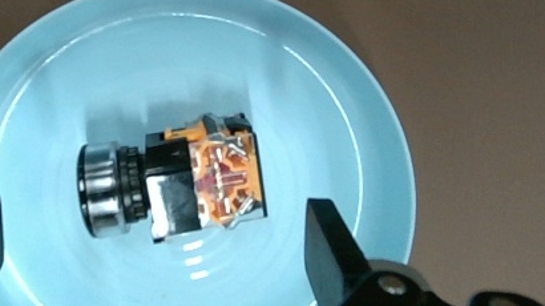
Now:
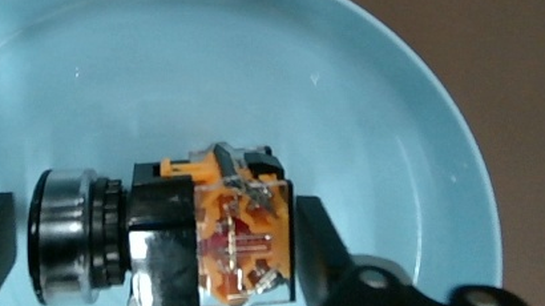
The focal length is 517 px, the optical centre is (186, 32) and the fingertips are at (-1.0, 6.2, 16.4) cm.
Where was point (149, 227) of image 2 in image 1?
[160, 174]
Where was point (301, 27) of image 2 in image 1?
[261, 28]
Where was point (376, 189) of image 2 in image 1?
[326, 140]
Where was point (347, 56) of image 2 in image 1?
[296, 46]
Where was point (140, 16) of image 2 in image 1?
[142, 27]
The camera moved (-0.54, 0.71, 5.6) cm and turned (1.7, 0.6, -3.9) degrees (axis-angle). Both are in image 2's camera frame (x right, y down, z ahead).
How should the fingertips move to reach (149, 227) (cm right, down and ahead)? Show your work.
In image 1: (160, 174)
Lens distortion: small
Corrected for the turn = (160, 174) rotated by (-1.7, -0.6, 3.9) degrees = (144, 188)
Parallax in y = 188 - 227 = -39 px
Pixels from centre = 188 - 32 = 156 px
Depth = (focal length · move down - pixels from centre · move ahead) / parallax = (517 · 0.71 - 156 · 5.6) / (-39) = (367.07 - 873.6) / (-39) = -506.53 / (-39) = 13.0 cm
Right of the camera = (x - centre x) · depth / focal length = (149 - 186) · 13.0 / 517 = -0.9 cm
Down from the camera = (y - centre y) · depth / focal length = (227 - 32) · 13.0 / 517 = 4.9 cm
From the fingertips = (right, down, depth) - fingertips = (-0.9, 4.9, 13.0) - (-1.0, 6.2, 16.4) = (0.1, -1.3, -3.4) cm
If I closed now, would that point be between the fingertips? maybe
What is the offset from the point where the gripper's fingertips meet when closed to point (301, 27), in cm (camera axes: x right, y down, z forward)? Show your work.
In image 1: (261, 28)
Lens distortion: small
Corrected for the turn = (261, 28) rotated by (-1.7, -0.6, 3.9) degrees = (255, 48)
Parallax in x = 255 - 301 = -46 px
Pixels from centre = 255 - 186 = 69 px
Depth = (focal length · move right - pixels from centre · move ahead) / parallax = (517 · (-0.54) - 69 · 5.6) / (-46) = (-279.18 - 386.4) / (-46) = -665.58 / (-46) = 14.5 cm
Right of the camera = (x - centre x) · depth / focal length = (301 - 186) · 14.5 / 517 = 3.2 cm
Down from the camera = (y - centre y) · depth / focal length = (27 - 32) · 14.5 / 517 = -0.1 cm
From the fingertips = (right, down, depth) - fingertips = (3.2, -0.1, 14.5) - (-1.0, 6.2, 16.4) = (4.2, -6.3, -1.9) cm
If I closed now, would that point be between the fingertips? no
